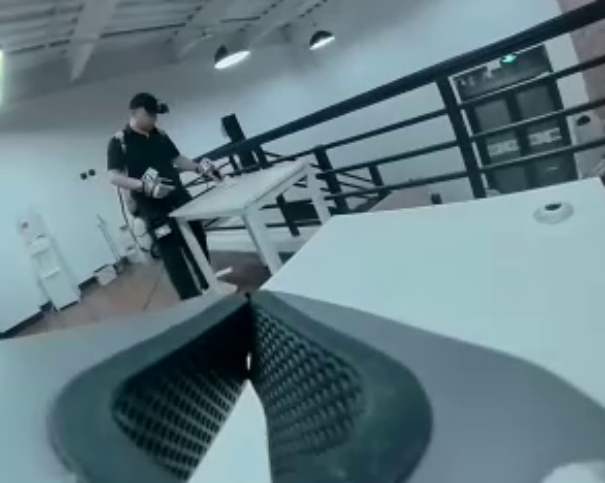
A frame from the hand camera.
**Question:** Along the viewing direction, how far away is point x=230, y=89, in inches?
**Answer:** 189.9 inches.

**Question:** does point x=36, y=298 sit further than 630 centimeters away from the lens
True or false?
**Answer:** False.

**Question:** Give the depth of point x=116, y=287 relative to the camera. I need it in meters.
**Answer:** 3.355 meters.

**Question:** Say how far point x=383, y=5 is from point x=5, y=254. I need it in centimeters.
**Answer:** 677.8 centimeters.

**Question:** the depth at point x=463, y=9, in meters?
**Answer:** 3.913 meters.

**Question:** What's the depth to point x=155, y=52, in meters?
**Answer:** 3.786 meters.

